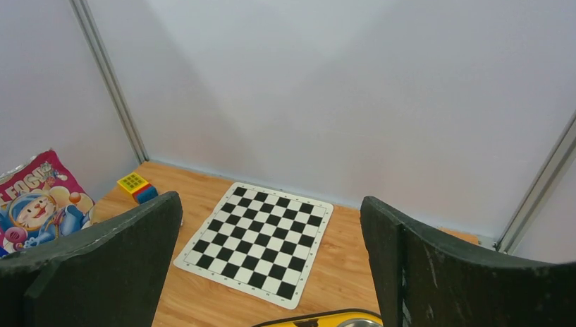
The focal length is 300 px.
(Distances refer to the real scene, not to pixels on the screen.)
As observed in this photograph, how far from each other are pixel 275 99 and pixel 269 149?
0.540 feet

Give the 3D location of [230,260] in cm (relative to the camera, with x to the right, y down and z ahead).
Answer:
(-14.5, 24.5, 76.5)

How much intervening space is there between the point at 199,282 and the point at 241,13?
0.641 metres

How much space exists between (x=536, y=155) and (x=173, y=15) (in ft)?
2.963

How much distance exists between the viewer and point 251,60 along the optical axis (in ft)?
2.480

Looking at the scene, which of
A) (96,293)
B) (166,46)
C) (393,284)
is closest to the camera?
(96,293)

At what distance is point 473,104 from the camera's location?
0.631 meters

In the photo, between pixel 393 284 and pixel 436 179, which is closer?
pixel 393 284

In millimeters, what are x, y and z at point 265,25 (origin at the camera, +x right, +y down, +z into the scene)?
(-52, -318, 692)

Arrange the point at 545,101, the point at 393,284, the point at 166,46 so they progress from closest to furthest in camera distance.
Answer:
the point at 393,284 < the point at 545,101 < the point at 166,46

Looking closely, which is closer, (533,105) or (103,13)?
(533,105)

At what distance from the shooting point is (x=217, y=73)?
0.816 metres

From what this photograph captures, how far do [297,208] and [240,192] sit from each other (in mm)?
195

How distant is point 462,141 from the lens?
2.248ft

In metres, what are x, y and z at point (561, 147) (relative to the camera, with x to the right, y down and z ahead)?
(0.543, -0.032, 0.606)

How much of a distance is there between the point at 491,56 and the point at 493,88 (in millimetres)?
66

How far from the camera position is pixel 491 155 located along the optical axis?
2.224 feet

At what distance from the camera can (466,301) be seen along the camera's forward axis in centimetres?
6.5

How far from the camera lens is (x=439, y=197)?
787mm

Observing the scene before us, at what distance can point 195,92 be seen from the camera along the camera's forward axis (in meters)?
0.881

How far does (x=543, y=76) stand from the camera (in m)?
0.563

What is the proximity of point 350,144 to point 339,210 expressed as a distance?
209 mm

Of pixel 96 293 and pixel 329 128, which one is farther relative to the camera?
pixel 329 128
